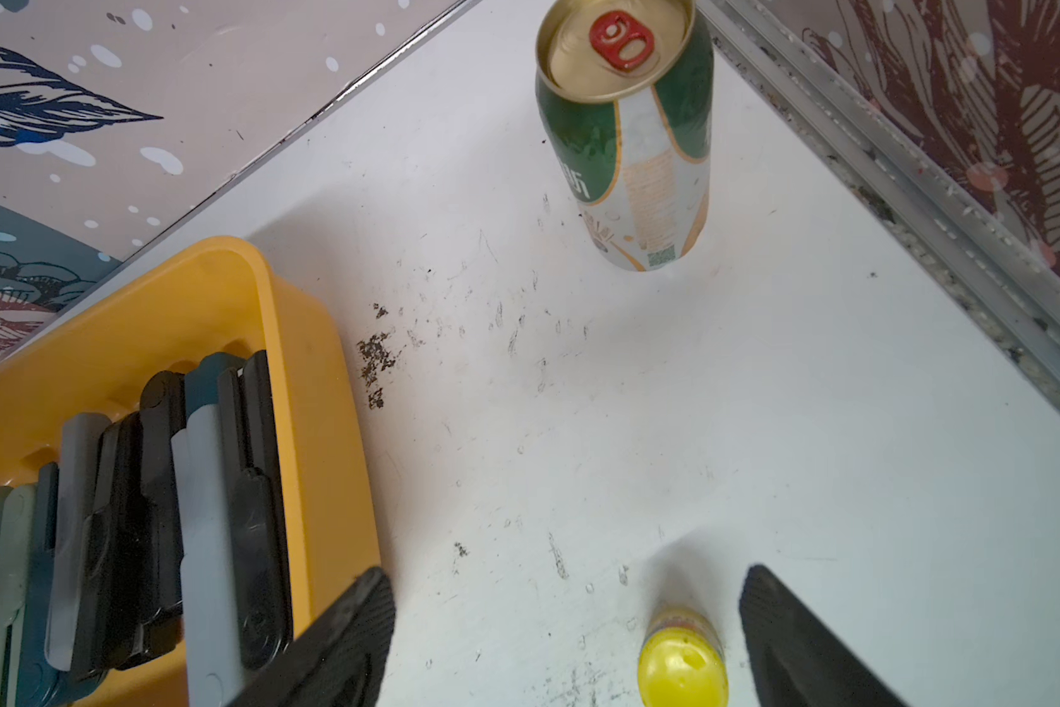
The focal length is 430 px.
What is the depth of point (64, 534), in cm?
25.6
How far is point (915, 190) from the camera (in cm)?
25.1
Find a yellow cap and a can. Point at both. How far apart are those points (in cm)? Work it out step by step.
Yellow cap: at (681, 670), depth ≈ 15.9 cm
Can: at (622, 38), depth ≈ 14.0 cm
Gap across the image ≈ 20.9 cm
Depth gap = 15.9 - 14.0 = 1.9 cm
Straight-line distance = √(gap across the image² + depth gap²) = √(20.9² + 1.9²) = 21.0 cm
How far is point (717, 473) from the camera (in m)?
0.20
